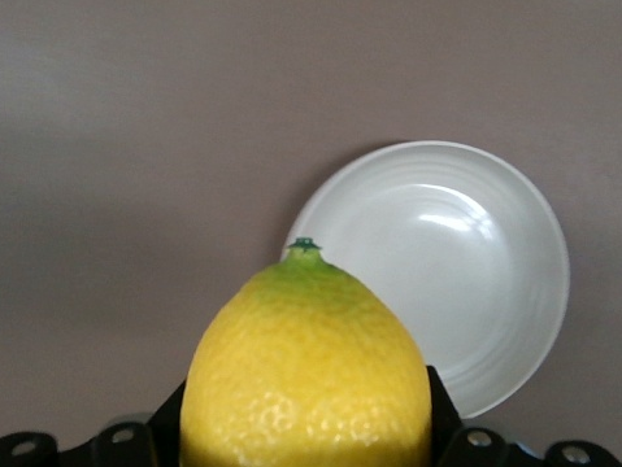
- Point to a lemon, then give the depth in centimeters.
- 308,400, 10.2 cm
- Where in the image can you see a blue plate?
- I don't see any blue plate in this image.
- Where in the image do you see the bare plate, and how far from the camera (in centimeters)?
- 461,263, 35.1 cm
